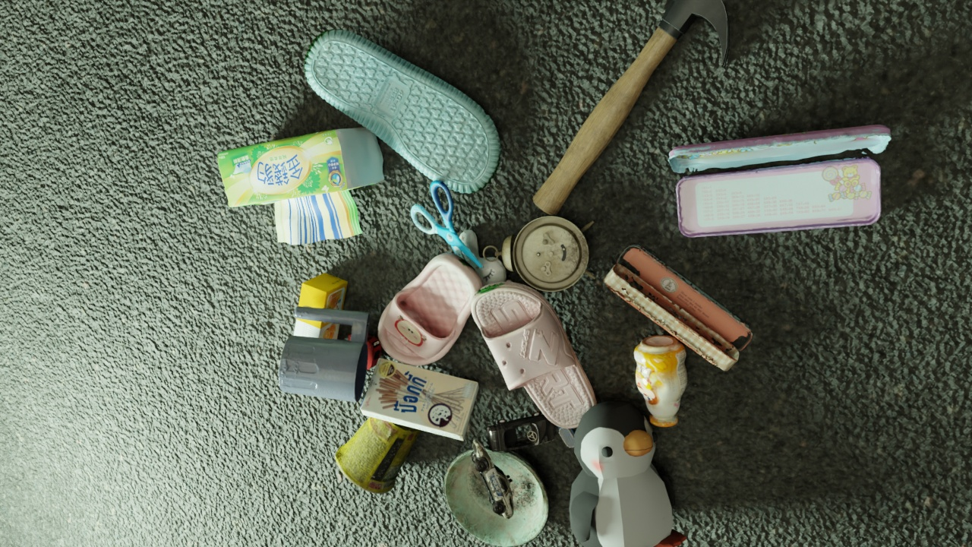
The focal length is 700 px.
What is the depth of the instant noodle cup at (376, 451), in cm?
101.6
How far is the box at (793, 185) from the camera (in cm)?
76.1
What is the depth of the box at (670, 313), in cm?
83.6
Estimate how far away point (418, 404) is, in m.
0.959
